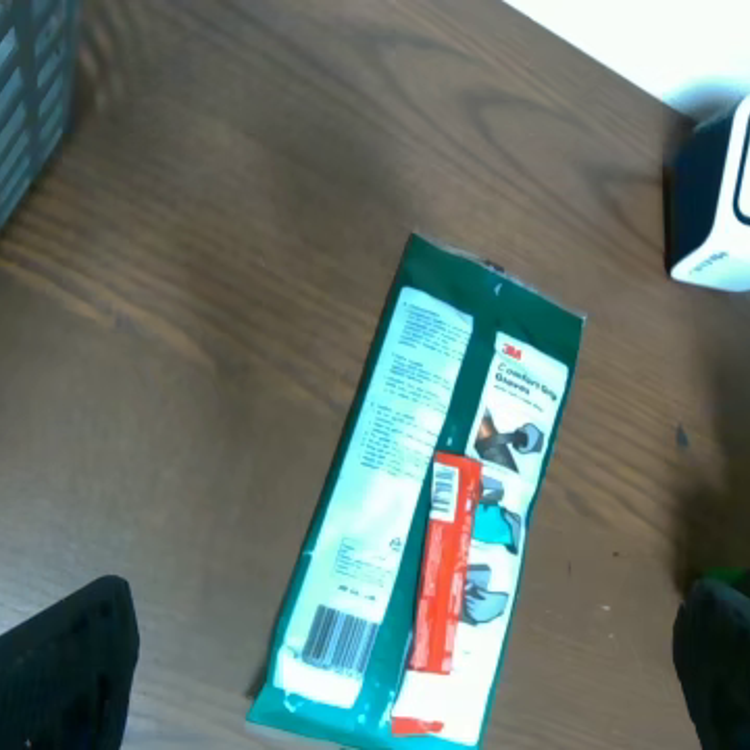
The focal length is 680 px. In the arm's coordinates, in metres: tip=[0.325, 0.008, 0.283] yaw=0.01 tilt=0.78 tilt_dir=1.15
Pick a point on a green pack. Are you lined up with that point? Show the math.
Green pack: at (476, 344)
Spot straight below the gripper: (184, 556)
Offset right in the picture: about 0.167 m
Offset up in the picture: about 0.132 m
Picture right, in the arm's axes = (cos(yaw), sin(yaw)) = (cos(0.01), sin(0.01)) = (1.000, 0.010)
Picture up, in the arm's axes = (-sin(yaw), cos(yaw)) = (-0.010, 1.000)
Move = offset right * picture right + offset up * picture up = 0.167 * (1.000, 0.010) + 0.132 * (-0.010, 1.000) = (0.166, 0.134) m
Target = tip + move = (0.325, 0.008) + (0.166, 0.134) = (0.491, 0.142) m
Distance to move = sqrt(0.166^2 + 0.134^2) = 0.213 m
Lined up (within 0.02 m)? 0.213 >= 0.02, so no
